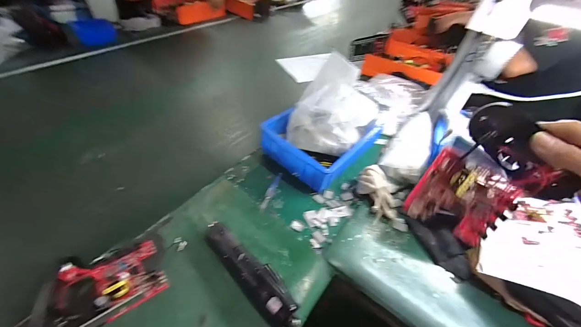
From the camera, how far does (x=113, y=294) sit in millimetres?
370

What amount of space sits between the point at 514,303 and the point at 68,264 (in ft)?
2.292

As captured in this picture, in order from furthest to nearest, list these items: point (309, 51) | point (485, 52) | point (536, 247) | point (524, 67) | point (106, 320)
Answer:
point (309, 51) > point (524, 67) > point (485, 52) > point (536, 247) > point (106, 320)

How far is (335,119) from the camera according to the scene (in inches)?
22.40

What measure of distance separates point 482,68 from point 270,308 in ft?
2.115

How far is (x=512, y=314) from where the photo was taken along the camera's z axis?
42.1cm

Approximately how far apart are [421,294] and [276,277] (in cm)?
24.8

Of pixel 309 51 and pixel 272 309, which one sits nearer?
pixel 272 309

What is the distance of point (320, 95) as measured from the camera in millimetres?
593

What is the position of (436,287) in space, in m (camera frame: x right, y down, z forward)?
(0.253, 0.215, 0.444)

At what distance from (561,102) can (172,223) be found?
1.234 meters

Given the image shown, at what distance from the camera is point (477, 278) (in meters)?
0.449

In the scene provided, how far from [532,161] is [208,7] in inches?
54.38

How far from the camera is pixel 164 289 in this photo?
395 millimetres

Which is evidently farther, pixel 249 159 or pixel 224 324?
pixel 249 159

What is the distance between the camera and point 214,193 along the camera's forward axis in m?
0.526

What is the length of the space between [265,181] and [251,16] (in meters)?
1.065

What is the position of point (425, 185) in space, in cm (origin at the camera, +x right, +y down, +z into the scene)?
(16.1, 2.7, 30.6)

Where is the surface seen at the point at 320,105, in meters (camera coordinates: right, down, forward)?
(0.070, -0.136, 0.595)

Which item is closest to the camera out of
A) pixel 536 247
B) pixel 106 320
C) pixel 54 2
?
pixel 106 320

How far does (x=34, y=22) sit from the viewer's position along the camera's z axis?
93.4cm

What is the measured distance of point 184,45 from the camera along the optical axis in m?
1.028

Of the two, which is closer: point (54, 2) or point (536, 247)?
point (536, 247)
